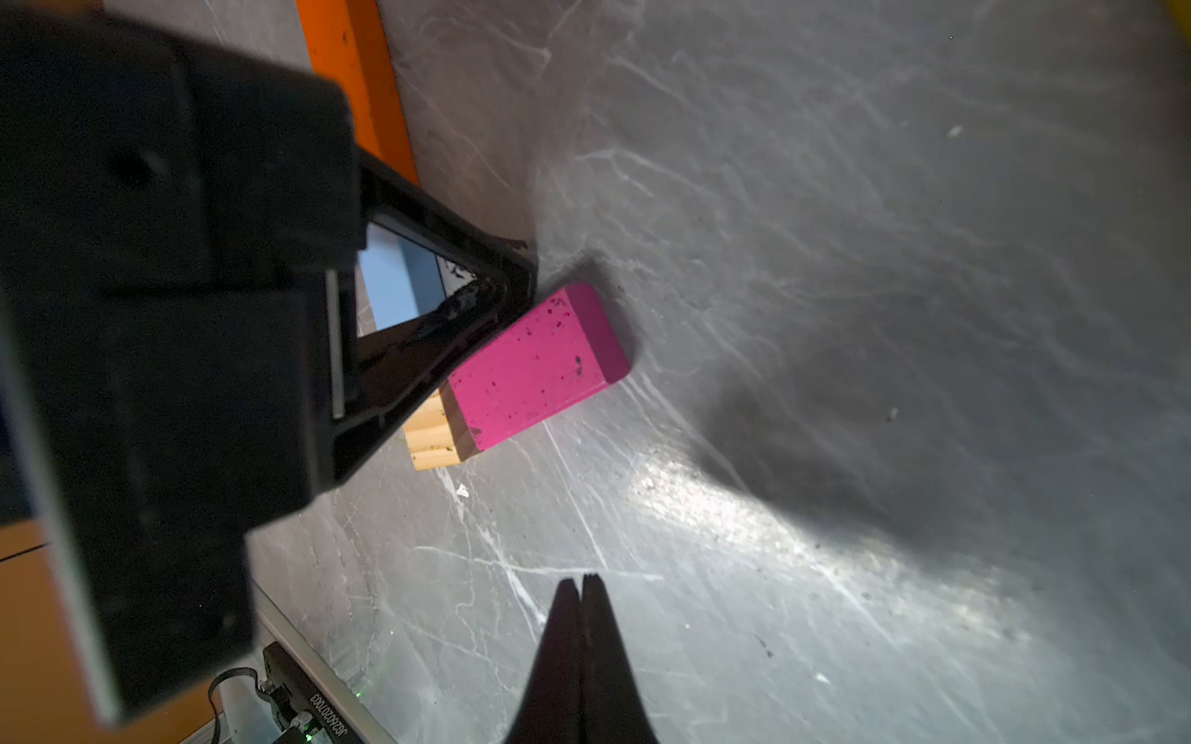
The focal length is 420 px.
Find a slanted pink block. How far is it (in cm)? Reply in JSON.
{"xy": [556, 358], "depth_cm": 11.9}
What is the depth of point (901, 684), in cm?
9.9
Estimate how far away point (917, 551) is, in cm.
9.2
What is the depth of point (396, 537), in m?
0.22
